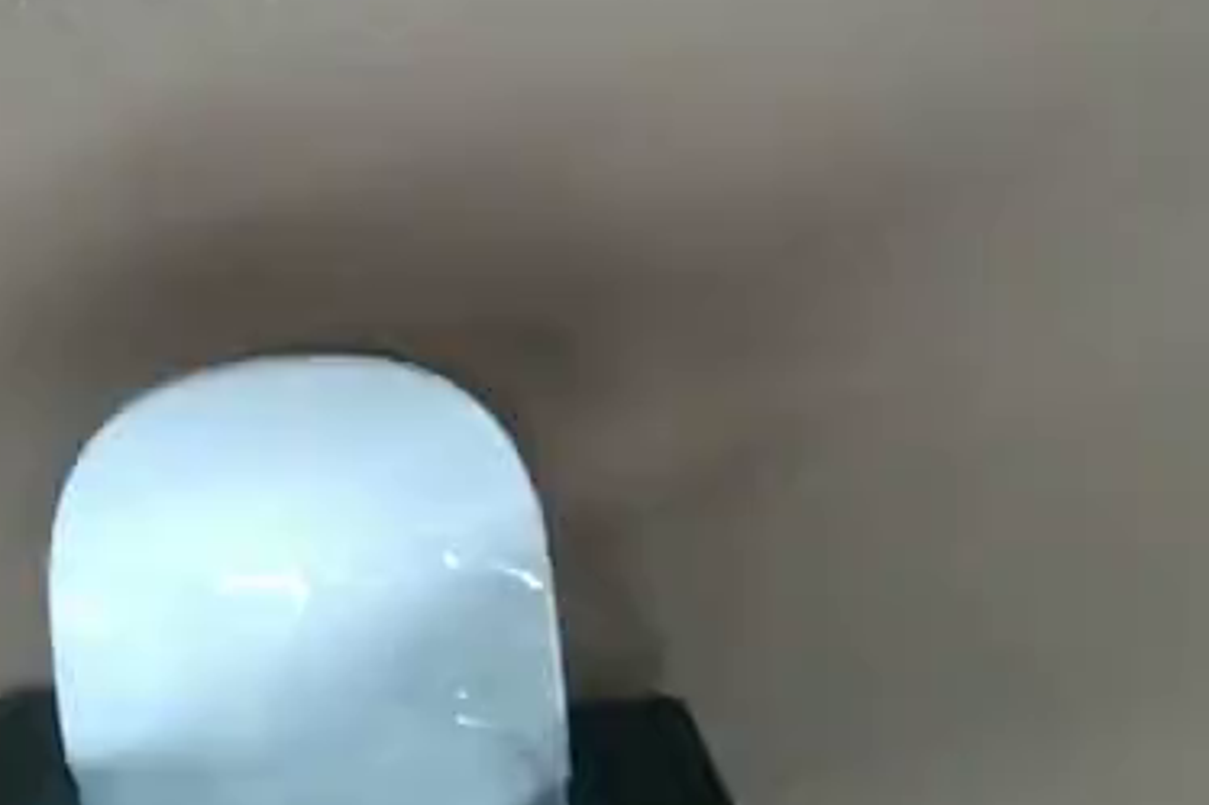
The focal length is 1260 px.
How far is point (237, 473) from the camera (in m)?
0.13
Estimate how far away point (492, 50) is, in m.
0.14
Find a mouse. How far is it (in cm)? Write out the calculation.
Position in the image: (302, 602)
Endpoints: (66, 750), (563, 725)
Size in the image = sqrt((563 - 66)^2 + (750 - 725)^2) = 498 px
Physical size: about 5.3 cm
Distance from the camera = focal length * physical size / size in the image = 1260 * 5.3 / 498 = 13.4 cm
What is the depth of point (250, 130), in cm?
14.4
